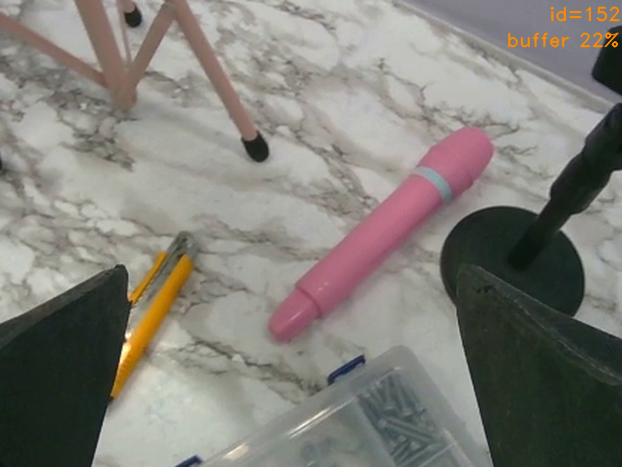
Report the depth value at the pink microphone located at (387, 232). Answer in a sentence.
The camera is 419 millimetres from the pink microphone located at (387, 232).
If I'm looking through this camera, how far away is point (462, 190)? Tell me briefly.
451 millimetres from the camera.
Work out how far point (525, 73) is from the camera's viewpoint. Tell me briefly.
Close to 548 millimetres.
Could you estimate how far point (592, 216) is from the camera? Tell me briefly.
Somewhere near 469 millimetres.
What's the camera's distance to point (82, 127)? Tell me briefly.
Depth: 499 millimetres.
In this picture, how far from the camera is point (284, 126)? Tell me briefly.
About 506 millimetres.
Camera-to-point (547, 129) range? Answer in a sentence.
It's 513 millimetres away.
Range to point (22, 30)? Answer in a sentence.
I'd say 401 millimetres.
